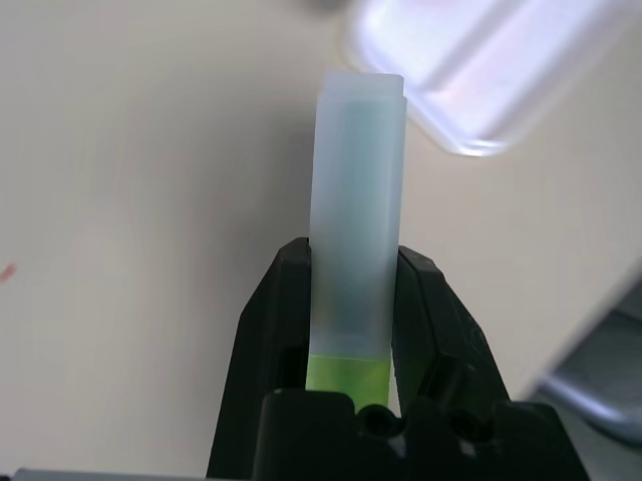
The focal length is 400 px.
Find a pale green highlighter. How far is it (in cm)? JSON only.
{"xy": [357, 172], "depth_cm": 10.6}
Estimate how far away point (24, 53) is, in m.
0.169
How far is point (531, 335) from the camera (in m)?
0.175
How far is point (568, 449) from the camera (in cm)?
5.8
